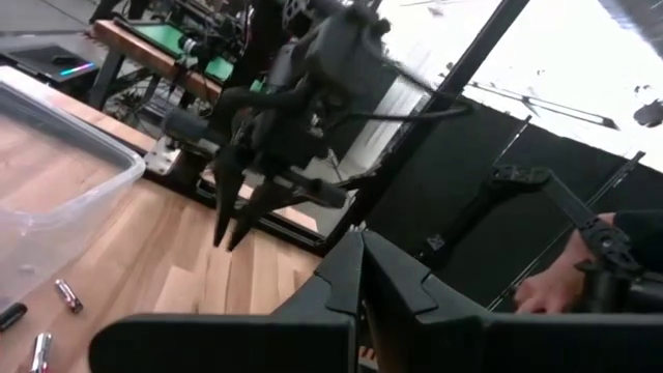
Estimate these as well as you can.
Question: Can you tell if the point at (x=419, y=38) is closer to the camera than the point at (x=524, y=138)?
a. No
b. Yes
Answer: a

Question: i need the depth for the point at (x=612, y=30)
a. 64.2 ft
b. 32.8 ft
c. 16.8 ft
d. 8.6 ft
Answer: d

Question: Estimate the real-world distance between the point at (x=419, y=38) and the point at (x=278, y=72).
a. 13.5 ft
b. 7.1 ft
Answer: a

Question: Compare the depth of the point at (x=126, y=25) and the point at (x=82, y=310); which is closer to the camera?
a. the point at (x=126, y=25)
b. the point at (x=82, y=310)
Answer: b

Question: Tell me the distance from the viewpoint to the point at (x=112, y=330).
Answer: 0.1 ft

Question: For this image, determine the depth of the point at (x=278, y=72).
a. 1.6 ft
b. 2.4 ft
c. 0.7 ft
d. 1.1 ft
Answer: d

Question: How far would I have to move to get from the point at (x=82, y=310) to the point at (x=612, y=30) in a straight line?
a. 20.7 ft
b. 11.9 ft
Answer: b

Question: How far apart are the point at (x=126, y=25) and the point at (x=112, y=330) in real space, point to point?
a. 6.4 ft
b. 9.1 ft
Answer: a

